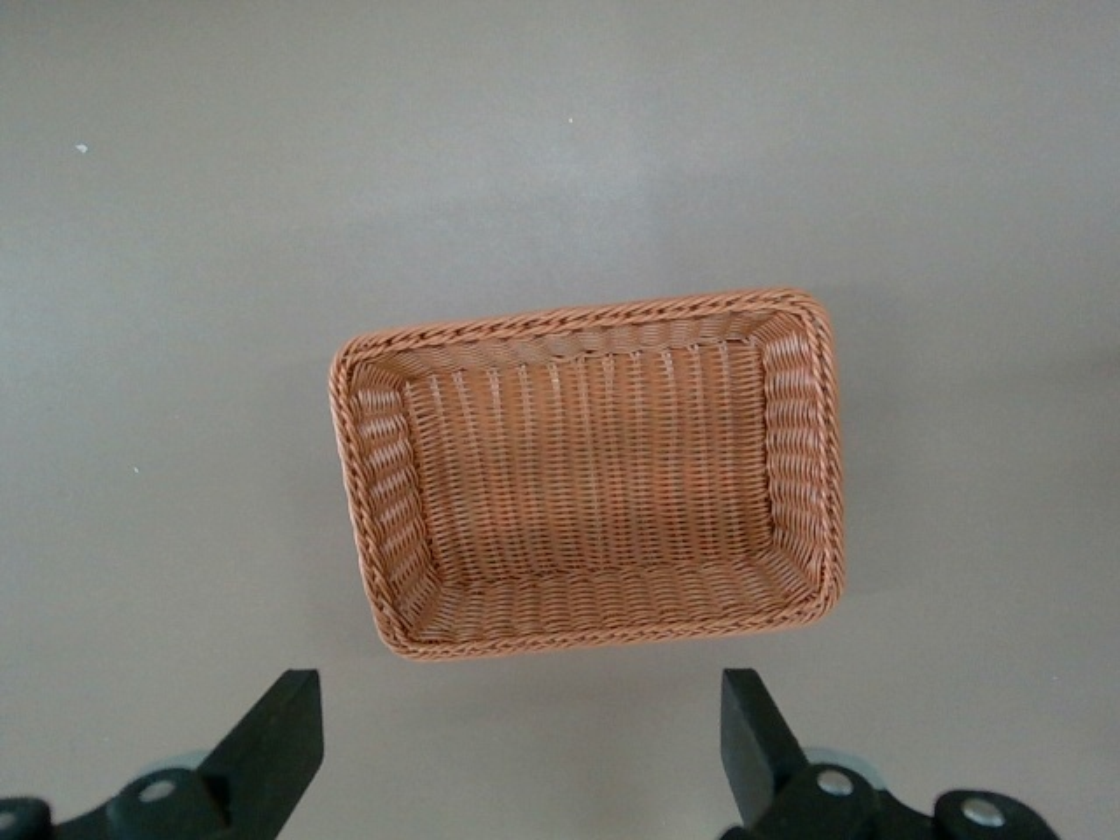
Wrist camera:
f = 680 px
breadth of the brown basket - 23.8 cm
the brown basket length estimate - 33.5 cm
